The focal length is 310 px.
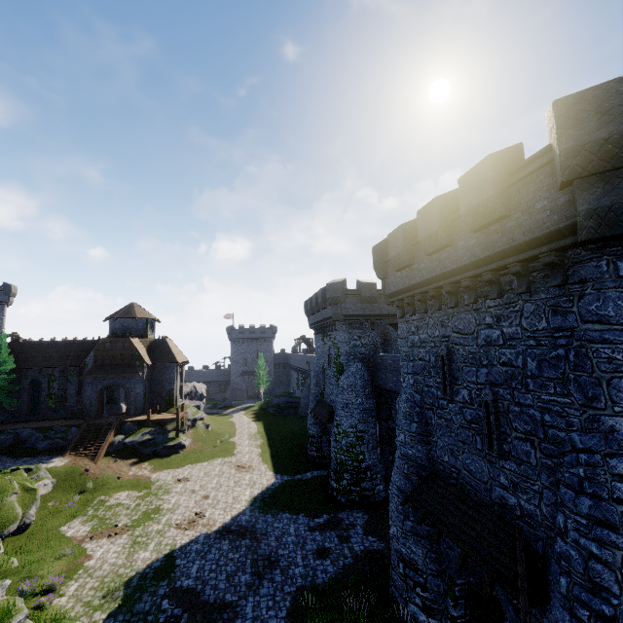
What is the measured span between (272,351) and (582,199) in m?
71.2

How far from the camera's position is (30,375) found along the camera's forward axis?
3703 cm

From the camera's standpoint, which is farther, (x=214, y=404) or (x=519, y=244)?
(x=214, y=404)

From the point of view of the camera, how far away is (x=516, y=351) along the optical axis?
909 centimetres

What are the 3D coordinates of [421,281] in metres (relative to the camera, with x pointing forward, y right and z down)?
(12.98, 4.60, -1.24)

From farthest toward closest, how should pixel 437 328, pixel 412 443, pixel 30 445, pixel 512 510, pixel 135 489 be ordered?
pixel 30 445, pixel 135 489, pixel 412 443, pixel 437 328, pixel 512 510

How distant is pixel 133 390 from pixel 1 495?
16.1 metres

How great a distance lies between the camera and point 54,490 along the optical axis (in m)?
24.5

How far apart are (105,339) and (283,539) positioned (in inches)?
1190

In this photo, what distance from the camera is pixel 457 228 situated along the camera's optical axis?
10.9 metres

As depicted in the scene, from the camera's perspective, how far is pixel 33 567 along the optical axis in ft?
53.3

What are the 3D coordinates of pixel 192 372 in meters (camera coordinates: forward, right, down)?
(73.69, -28.21, 14.39)

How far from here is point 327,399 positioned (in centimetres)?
3000

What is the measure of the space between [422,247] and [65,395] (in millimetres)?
44136

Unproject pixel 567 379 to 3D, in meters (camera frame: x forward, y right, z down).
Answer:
(7.67, 6.29, 1.67)

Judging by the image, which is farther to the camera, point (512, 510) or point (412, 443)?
point (412, 443)

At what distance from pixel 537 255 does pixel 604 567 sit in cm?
691

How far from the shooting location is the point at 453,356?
11.9 metres

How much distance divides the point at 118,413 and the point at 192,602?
35.2 metres

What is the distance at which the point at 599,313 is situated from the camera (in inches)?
275

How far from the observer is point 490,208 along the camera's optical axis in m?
8.89

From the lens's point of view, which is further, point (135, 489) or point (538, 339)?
point (135, 489)

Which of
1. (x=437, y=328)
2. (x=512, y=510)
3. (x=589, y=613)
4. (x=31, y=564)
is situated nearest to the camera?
(x=589, y=613)
